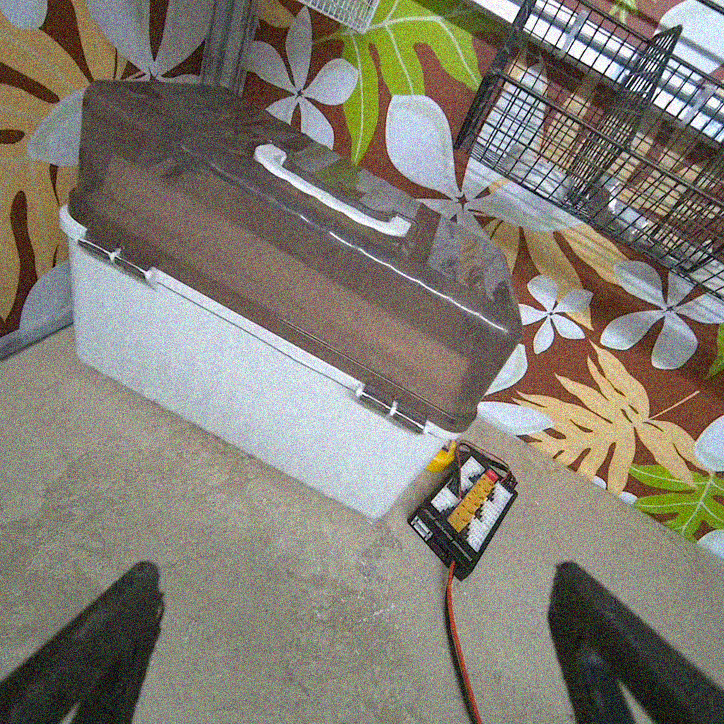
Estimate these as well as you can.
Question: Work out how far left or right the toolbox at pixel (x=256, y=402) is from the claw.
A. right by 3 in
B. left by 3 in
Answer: B

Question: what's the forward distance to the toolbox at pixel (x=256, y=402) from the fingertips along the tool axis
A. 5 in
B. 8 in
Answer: B

